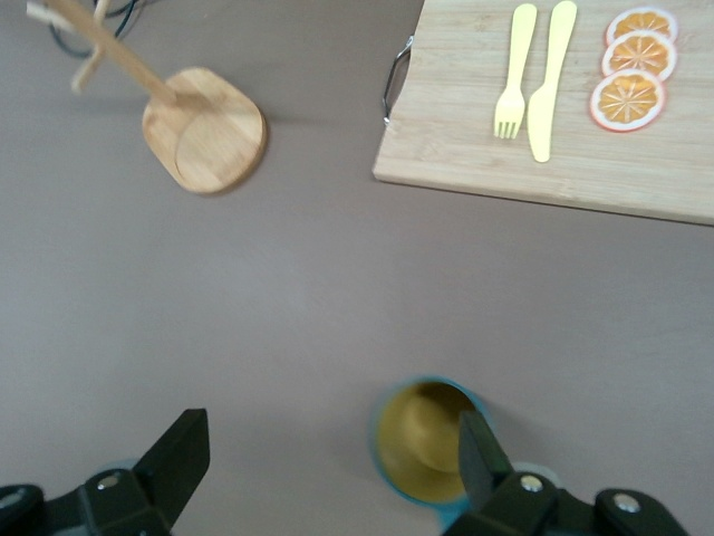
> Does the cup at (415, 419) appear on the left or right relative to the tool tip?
right
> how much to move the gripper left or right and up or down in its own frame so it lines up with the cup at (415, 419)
right by 57 millimetres and down by 81 millimetres
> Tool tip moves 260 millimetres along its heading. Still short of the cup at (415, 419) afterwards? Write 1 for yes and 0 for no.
0
